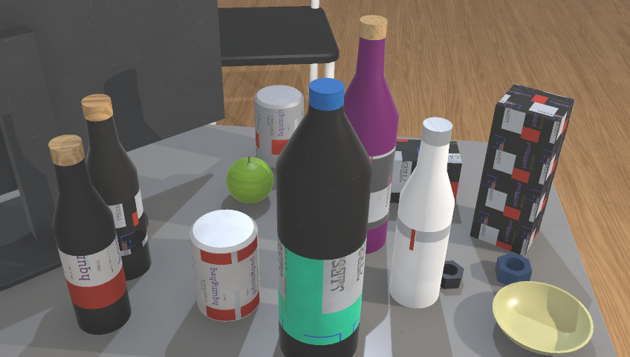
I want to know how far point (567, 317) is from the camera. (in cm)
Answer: 74.9
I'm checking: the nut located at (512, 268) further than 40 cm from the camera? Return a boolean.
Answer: true
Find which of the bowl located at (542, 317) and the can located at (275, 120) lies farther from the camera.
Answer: can
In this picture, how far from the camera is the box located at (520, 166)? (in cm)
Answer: 79.0
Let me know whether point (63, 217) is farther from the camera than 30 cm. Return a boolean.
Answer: true
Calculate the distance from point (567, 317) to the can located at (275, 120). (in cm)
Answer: 47.2
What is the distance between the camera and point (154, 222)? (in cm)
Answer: 89.3
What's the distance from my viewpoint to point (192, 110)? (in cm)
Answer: 93.3
